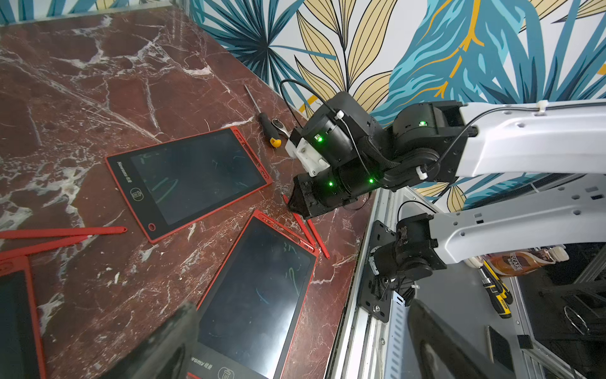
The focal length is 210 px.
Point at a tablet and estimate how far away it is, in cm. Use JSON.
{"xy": [177, 179], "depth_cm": 34.7}
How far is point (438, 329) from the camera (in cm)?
7.5
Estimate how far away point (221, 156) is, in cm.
40.7
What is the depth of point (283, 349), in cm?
30.7
